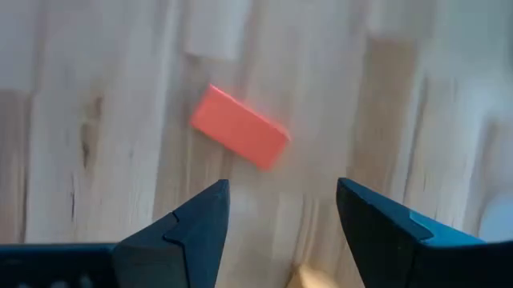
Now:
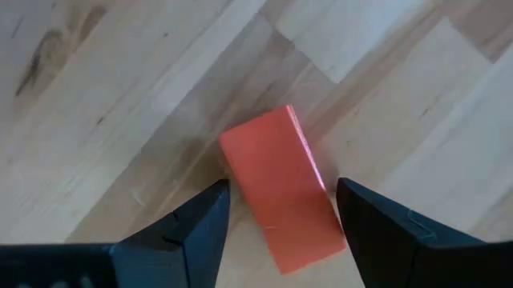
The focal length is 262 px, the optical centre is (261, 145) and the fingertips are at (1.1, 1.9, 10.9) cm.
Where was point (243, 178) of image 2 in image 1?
[220, 135]
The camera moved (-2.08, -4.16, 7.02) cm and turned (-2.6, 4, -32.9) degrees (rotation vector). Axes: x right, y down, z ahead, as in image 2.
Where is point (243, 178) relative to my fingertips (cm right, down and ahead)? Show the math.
Match in image 1: (220, 135)
Lens distortion: small
With the camera's turn undone = (220, 135) rotated by (2.6, -4, 32.9) degrees = (217, 97)
Disparity in y = 97 - 178 = -81 px
Pixels from centre = 97 - 145 = -48 px
Depth = (focal length * move down - pixels from centre * move ahead) / disparity = (262 * (-4.16) - (-48) * 7.02) / (-81) = (-1089.92 - (-336.96)) / (-81) = -752.96 / (-81) = 9.3 cm
Right of the camera = (x - centre x) * depth / focal length = (243 - 261) * 9.3 / 262 = -0.6 cm
Down from the camera = (y - centre y) * depth / focal length = (178 - 145) * 9.3 / 262 = 1.2 cm
Offset = (right, down, depth) - fingertips = (-0.6, 1.2, 9.3) - (1.1, 1.9, 10.9) = (-1.7, -0.7, -1.6) cm
If I closed now, would that point be between the fingertips? maybe
